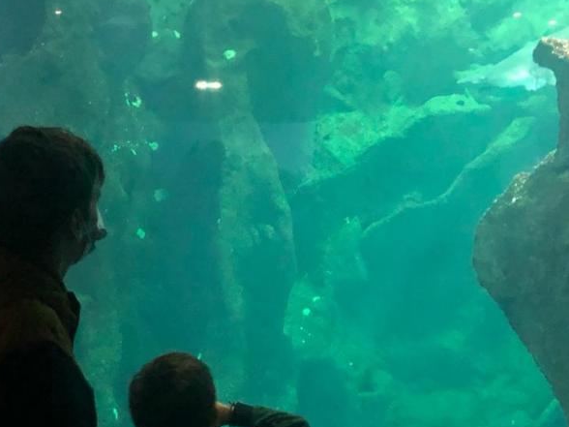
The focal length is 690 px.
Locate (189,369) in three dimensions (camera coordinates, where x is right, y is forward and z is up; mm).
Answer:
(-319, 2265, -520)

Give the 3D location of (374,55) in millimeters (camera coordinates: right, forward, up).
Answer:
(2657, 21652, 4744)

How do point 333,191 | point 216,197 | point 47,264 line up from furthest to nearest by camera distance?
point 333,191 > point 216,197 > point 47,264

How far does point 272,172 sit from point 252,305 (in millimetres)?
3357

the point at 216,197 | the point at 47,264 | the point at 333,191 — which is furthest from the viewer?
the point at 333,191

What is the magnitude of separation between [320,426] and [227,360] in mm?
4516

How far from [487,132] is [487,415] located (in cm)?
811

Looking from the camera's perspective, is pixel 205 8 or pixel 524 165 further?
pixel 524 165

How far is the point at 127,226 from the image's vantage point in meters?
15.3

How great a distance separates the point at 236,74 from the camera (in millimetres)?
17234

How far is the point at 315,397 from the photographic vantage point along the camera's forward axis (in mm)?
19511

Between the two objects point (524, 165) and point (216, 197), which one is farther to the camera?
point (524, 165)

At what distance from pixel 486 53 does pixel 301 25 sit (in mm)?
8037

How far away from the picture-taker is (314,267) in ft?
67.3

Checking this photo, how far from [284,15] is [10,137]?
16.8 meters

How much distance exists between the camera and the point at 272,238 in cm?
1714

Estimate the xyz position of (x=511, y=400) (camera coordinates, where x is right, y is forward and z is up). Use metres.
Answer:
(6.21, 19.91, -5.20)

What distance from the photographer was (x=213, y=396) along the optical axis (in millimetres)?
2300

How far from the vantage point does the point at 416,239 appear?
20819mm

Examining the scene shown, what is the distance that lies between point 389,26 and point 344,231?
6.53 m

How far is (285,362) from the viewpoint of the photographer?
18.3 m

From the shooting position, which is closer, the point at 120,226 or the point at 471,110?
the point at 120,226

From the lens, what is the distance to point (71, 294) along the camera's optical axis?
5.97 feet
